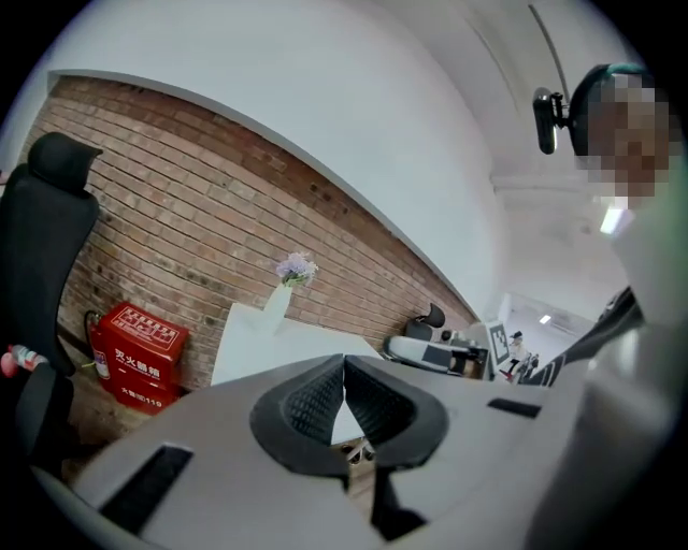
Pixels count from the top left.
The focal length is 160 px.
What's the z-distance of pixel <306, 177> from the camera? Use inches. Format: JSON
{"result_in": 26.6}
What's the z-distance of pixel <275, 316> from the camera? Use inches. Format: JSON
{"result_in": 21.2}
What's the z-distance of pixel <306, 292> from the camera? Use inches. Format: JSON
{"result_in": 32.3}
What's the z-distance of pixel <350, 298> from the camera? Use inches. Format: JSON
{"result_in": 38.0}
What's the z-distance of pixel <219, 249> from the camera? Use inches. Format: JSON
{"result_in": 22.9}
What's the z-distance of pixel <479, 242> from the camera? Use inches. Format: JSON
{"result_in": 56.1}
